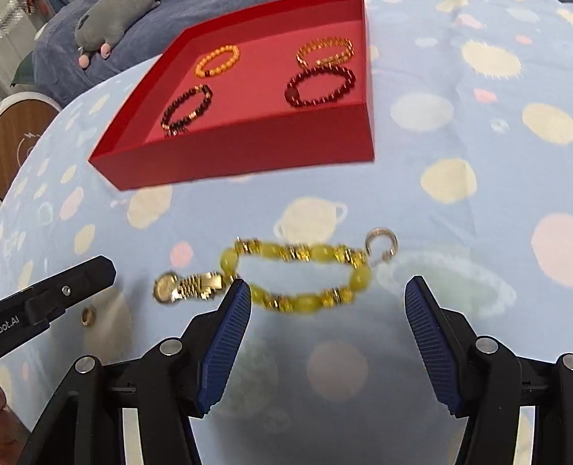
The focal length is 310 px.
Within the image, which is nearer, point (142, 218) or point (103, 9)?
point (142, 218)

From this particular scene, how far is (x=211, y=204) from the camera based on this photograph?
8.75 inches

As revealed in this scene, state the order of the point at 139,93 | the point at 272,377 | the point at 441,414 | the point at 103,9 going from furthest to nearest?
the point at 103,9 → the point at 139,93 → the point at 272,377 → the point at 441,414

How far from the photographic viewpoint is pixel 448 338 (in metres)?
0.077

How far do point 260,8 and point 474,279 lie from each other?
36.9 centimetres

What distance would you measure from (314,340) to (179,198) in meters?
0.154

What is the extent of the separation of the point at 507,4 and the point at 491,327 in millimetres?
418

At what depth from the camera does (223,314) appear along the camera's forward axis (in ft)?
0.325

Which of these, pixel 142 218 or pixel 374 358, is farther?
pixel 142 218

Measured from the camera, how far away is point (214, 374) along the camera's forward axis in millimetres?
81

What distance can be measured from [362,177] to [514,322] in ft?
0.409

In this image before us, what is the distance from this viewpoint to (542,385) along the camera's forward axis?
5.6cm

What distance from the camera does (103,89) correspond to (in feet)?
1.650

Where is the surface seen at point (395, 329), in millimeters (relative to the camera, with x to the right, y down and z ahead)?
(51, 48, 139)

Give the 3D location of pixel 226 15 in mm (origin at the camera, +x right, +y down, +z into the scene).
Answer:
(-85, -270, 322)

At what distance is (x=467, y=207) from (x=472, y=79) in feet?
0.429

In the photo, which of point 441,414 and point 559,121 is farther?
point 559,121

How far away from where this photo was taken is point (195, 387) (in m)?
0.071

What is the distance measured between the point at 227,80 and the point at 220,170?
0.150 m

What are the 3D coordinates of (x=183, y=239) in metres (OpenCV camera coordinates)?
(-0.074, 0.006, 0.215)

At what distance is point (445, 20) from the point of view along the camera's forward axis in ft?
0.860

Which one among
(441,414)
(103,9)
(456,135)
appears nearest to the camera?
(441,414)

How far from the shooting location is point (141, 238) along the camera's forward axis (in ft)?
0.761
